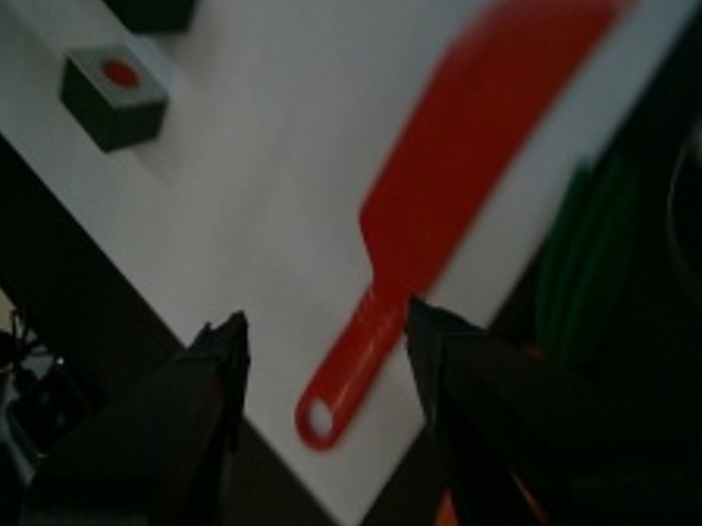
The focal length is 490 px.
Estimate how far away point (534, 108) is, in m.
0.184
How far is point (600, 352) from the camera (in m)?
0.181
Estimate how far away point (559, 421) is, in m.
0.081
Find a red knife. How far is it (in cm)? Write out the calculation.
Location: (449, 158)
Opposite edges: (390, 156), (475, 214)
Apparent size = sqrt((475 - 390)^2 + (214 - 156)^2) = 103 px
Physical size: about 4.1 cm
Depth = focal length * physical size / apparent size = 490 * 4.1 / 103 = 19.5 cm
